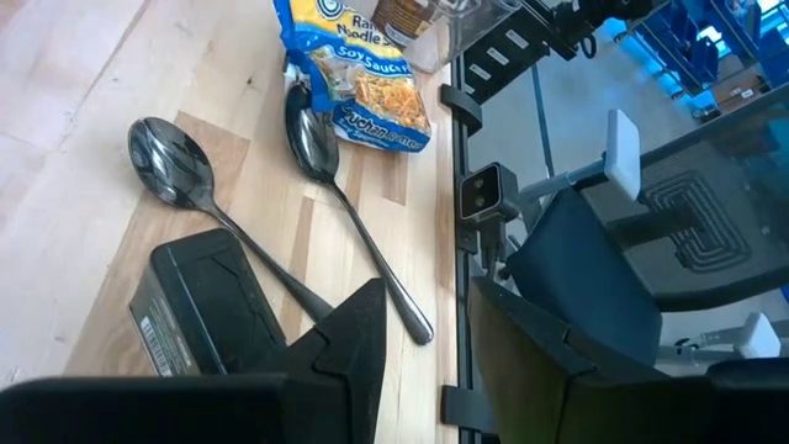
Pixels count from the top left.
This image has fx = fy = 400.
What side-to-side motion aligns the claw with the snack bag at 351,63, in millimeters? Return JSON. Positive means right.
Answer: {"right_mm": -45}
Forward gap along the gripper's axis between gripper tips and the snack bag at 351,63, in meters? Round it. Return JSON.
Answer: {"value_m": 0.22}
